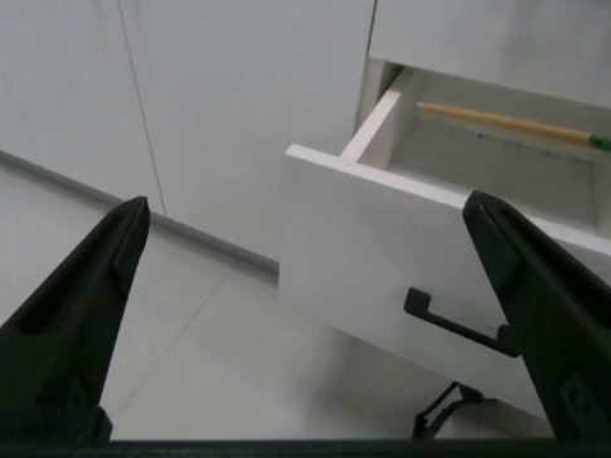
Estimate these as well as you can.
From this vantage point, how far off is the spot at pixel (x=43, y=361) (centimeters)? 7.0 centimeters
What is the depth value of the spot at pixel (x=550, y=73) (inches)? 17.5 inches
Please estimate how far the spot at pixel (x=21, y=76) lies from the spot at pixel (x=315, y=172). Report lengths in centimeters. 77.7 centimeters
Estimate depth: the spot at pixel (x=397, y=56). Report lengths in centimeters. 49.5 centimeters
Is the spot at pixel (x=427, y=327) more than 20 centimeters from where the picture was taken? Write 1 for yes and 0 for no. 1
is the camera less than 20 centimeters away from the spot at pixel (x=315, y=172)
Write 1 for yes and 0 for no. 0
